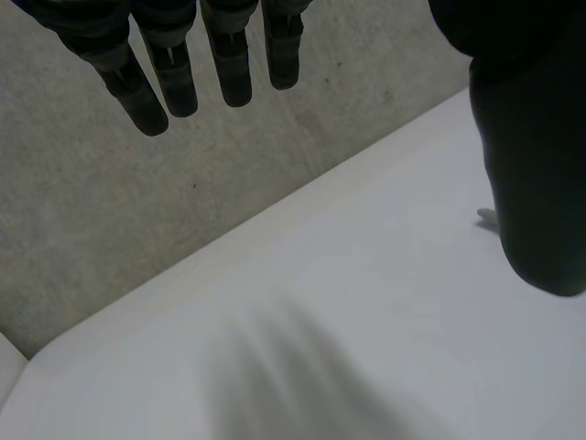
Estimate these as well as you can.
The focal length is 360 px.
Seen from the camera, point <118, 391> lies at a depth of 13.8 inches.
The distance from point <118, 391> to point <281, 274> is 7.9 inches.
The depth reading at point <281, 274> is 16.2 inches.
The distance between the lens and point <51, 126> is 20.5 inches.
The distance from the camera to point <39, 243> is 21.3 inches.
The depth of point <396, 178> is 20.4 inches.
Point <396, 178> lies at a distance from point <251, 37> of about 13.6 inches.
